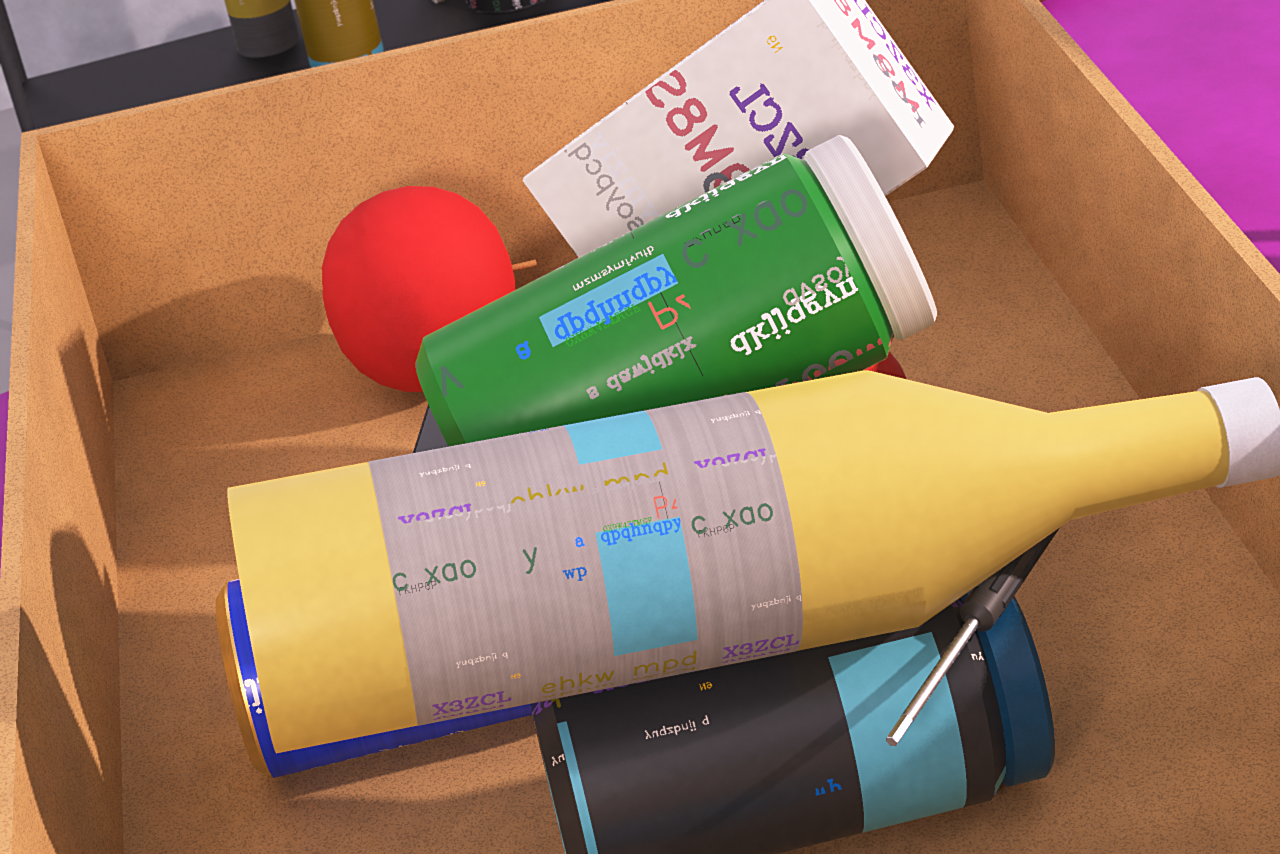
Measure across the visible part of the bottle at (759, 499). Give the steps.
Real span ≈ 7.4 cm
Endpoints: (740, 393), (788, 652)
Span in pixels = √((788 − 740)² + (652 − 393)²) = 263 px
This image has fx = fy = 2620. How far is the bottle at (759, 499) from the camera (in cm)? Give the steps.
Distance = focal length × real span ÷ span in pixels = 2620 × 7.4 ÷ 263 = 73.7 cm
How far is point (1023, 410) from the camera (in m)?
0.76
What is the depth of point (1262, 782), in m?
0.79
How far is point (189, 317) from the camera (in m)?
1.11
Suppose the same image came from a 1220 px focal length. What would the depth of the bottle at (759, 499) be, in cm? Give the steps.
Distance = focal length × real span ÷ span in pixels = 1220 × 7.4 ÷ 263 = 34.3 cm
